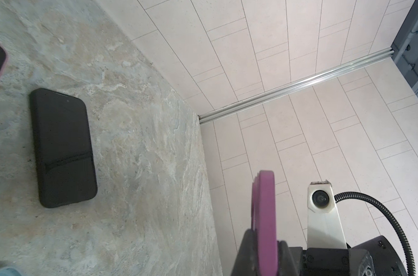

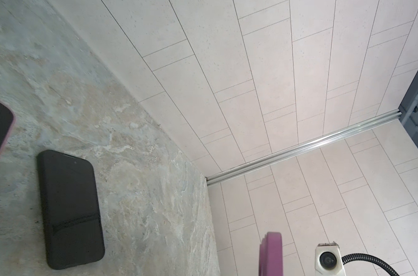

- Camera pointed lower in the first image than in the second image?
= yes
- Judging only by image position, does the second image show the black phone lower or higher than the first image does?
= lower
